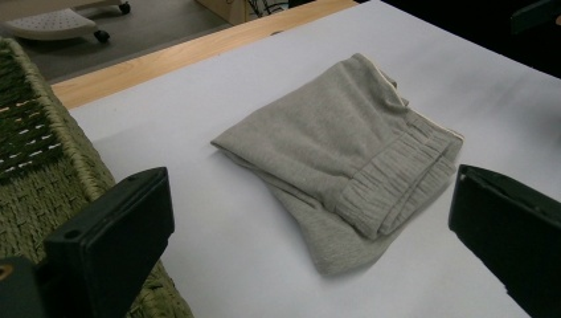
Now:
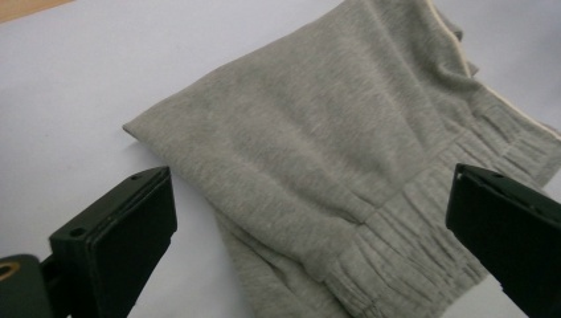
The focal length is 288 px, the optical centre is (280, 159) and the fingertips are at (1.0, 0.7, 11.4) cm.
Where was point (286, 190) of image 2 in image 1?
[309, 166]
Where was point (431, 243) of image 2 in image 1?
[389, 185]
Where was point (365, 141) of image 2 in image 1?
[349, 139]
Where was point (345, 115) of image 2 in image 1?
[336, 129]
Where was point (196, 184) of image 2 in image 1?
[261, 164]
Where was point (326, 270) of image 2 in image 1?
[335, 200]
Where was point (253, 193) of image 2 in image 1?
[293, 166]
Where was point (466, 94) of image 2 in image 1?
[402, 115]
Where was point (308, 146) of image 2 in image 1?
[318, 146]
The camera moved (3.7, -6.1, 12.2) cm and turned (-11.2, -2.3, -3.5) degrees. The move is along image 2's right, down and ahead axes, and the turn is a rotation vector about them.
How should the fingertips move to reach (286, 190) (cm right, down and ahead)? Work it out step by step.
Match in image 1: (309, 166)
Lens distortion: small
Corrected for the turn = (309, 166) rotated by (11.2, 2.3, 3.5) degrees = (323, 111)
Shift in y = 111 - 190 = -79 px
Pixels from centre = 111 - 159 = -48 px
Depth = (focal length · move down - pixels from centre · move ahead) / shift = (288 · (-6.1) - (-48) · 12.2) / (-79) = (-1756.8 - (-585.6)) / (-79) = -1171.2 / (-79) = 14.8 cm
Right of the camera = (x - centre x) · depth / focal length = (286 - 280) · 14.8 / 288 = 0.3 cm
Down from the camera = (y - centre y) · depth / focal length = (190 - 159) · 14.8 / 288 = 1.6 cm
Offset = (right, down, depth) - fingertips = (0.3, 1.6, 14.8) - (1.0, 0.7, 11.4) = (-0.7, 0.9, 3.4) cm
If I closed now, would that point be between the fingertips? no
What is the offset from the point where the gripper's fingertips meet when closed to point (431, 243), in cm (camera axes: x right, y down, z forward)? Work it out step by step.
Match in image 1: (389, 185)
Lens distortion: small
Corrected for the turn = (389, 185) rotated by (11.2, 2.3, 3.5) degrees = (402, 136)
Shift in y = 136 - 243 = -107 px
Pixels from centre = 136 - 159 = -23 px
Depth = (focal length · move down - pixels from centre · move ahead) / shift = (288 · (-6.1) - (-23) · 12.2) / (-107) = (-1756.8 - (-280.6)) / (-107) = -1476.2 / (-107) = 13.8 cm
Right of the camera = (x - centre x) · depth / focal length = (431 - 280) · 13.8 / 288 = 7.2 cm
Down from the camera = (y - centre y) · depth / focal length = (243 - 159) · 13.8 / 288 = 4.0 cm
Offset = (right, down, depth) - fingertips = (7.2, 4.0, 13.8) - (1.0, 0.7, 11.4) = (6.2, 3.3, 2.4) cm
If I closed now, would that point be between the fingertips? no
